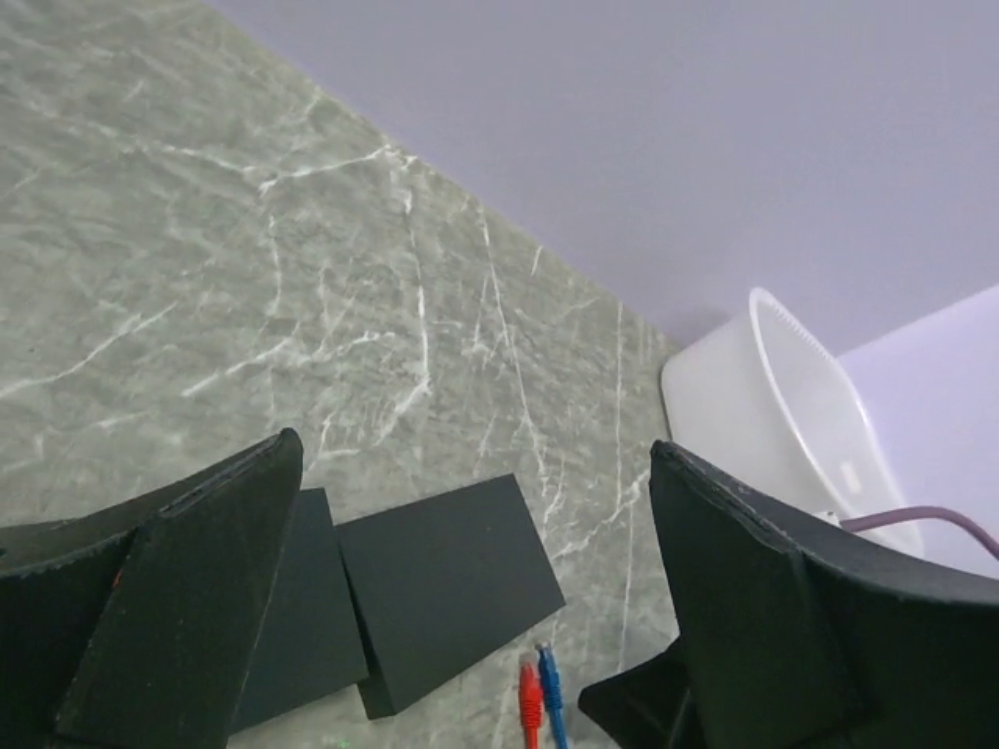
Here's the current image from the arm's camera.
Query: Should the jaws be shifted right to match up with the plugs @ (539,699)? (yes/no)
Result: Yes.
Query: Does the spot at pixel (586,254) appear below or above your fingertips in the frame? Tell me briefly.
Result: The spot at pixel (586,254) appears above the fingertips in the frame.
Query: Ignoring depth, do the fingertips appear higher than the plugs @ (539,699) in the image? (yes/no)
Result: Yes.
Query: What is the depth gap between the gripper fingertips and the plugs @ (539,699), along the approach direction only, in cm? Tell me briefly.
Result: The plugs @ (539,699): 0.8 cm.
